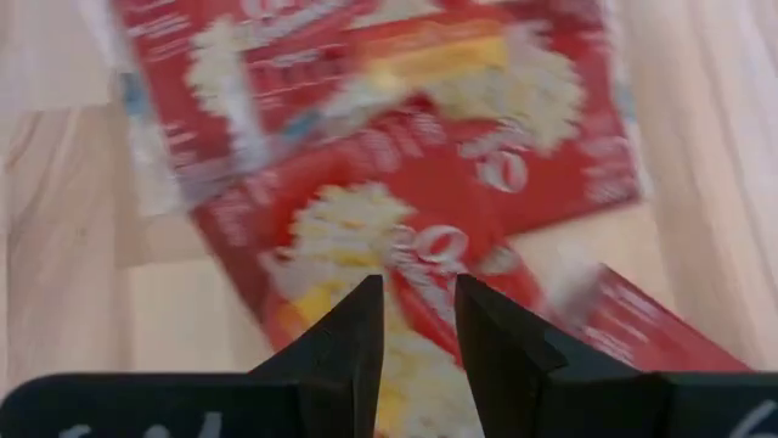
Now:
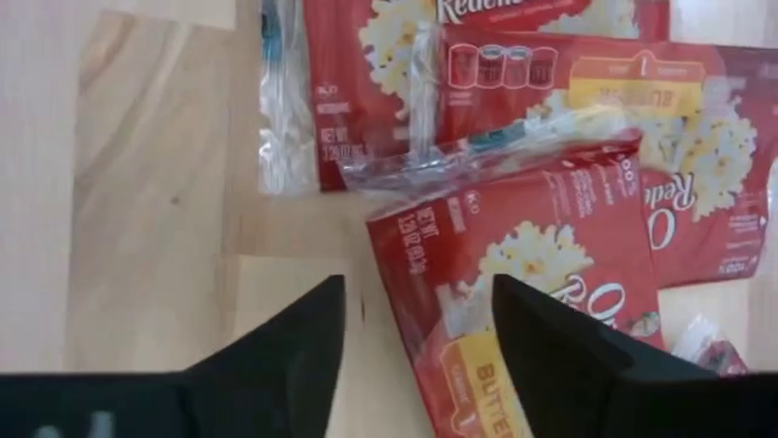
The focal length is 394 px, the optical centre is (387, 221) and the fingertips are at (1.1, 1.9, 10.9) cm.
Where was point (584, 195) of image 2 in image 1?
[386, 153]
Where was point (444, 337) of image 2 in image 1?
[277, 298]
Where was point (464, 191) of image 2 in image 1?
[262, 171]
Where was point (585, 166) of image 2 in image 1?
[380, 128]
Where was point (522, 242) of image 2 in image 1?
[331, 204]
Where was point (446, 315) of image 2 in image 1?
[274, 278]
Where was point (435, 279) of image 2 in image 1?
[255, 248]
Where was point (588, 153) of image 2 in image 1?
[391, 118]
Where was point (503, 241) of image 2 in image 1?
[311, 206]
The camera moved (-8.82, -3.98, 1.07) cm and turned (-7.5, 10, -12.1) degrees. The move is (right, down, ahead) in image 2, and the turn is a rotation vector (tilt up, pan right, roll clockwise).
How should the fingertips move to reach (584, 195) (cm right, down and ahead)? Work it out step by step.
In image 1: (386, 153)
Lens distortion: small
With the camera's turn undone = (386, 153) rotated by (7.5, -10, 12.1) degrees = (336, 91)
Disparity in x = 336 - 584 = -248 px
Pixels from centre = 336 - 387 = -51 px
Depth = (focal length × move right - pixels from centre × move ahead) / disparity = (394 × (-8.82) - (-51) × 1.07) / (-248) = (-3475.08 - (-54.57)) / (-248) = -3420.51 / (-248) = 13.8 cm
Right of the camera = (x - centre x) × depth / focal length = (584 - 387) × 13.8 / 394 = 6.9 cm
Down from the camera = (y - centre y) × depth / focal length = (195 - 221) × 13.8 / 394 = -0.9 cm
From the fingertips = (right, down, depth) - fingertips = (6.9, -0.9, 13.8) - (1.1, 1.9, 10.9) = (5.8, -2.8, 2.9) cm
Between the fingers? no
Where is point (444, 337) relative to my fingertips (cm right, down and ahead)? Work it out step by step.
In image 1: (277, 298)
Lens distortion: small
With the camera's turn undone = (277, 298) rotated by (7.5, -10, 12.1) degrees = (191, 216)
Disparity in x = 191 - 444 = -253 px
Pixels from centre = 191 - 387 = -196 px
Depth = (focal length × move right - pixels from centre × move ahead) / disparity = (394 × (-8.82) - (-196) × 1.07) / (-253) = (-3475.08 - (-209.72)) / (-253) = -3265.36 / (-253) = 12.9 cm
Right of the camera = (x - centre x) × depth / focal length = (444 - 387) × 12.9 / 394 = 1.9 cm
Down from the camera = (y - centre y) × depth / focal length = (337 - 221) × 12.9 / 394 = 3.8 cm
From the fingertips = (right, down, depth) - fingertips = (1.9, 3.8, 12.9) - (1.1, 1.9, 10.9) = (0.8, 1.9, 2.0) cm
Between the fingers? no
